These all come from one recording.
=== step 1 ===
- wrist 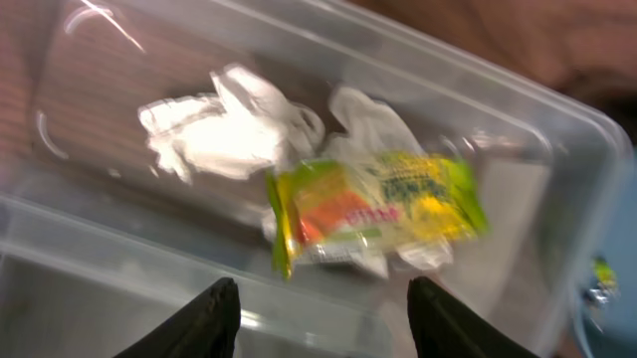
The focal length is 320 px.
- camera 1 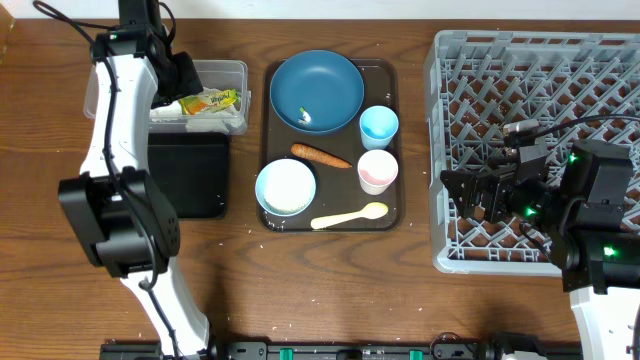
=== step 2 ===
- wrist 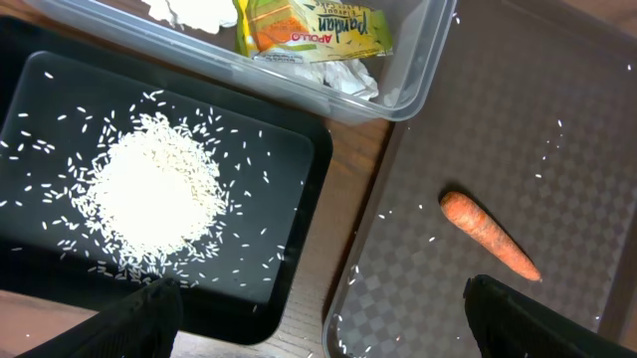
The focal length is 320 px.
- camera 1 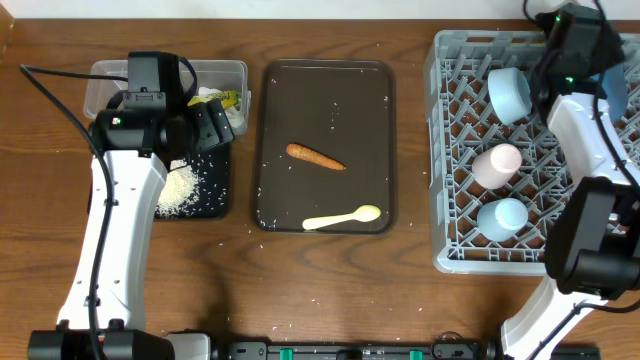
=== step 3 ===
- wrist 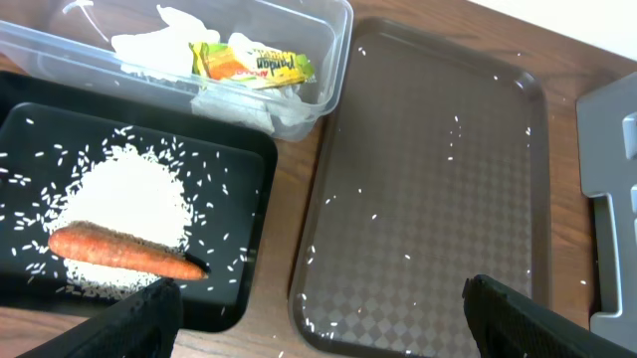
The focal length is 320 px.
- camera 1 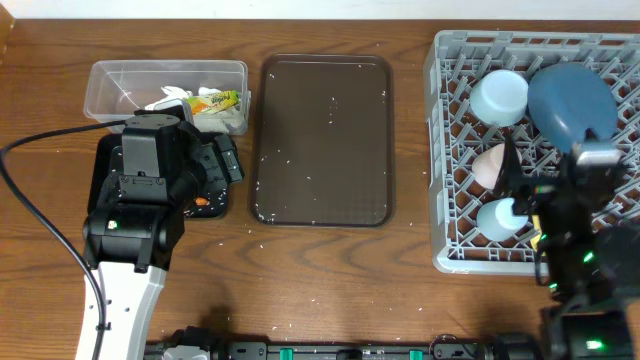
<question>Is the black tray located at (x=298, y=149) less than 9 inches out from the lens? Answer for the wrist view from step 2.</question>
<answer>no</answer>
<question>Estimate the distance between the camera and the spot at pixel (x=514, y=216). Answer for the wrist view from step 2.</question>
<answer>Around 12.7 inches.</answer>
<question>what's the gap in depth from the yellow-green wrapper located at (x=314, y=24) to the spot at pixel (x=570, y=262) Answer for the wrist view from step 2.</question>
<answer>The spot at pixel (x=570, y=262) sits 3.4 inches further back.</answer>
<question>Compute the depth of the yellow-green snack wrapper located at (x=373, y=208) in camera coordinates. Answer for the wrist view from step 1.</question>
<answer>It's about 7.2 inches away.</answer>
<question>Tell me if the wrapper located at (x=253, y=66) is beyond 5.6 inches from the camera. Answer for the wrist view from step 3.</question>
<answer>yes</answer>
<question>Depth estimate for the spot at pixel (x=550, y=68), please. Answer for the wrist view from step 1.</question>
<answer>Approximately 9.2 inches.</answer>
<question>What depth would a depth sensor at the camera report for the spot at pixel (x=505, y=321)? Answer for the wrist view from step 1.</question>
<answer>It's roughly 9.7 inches from the lens.</answer>
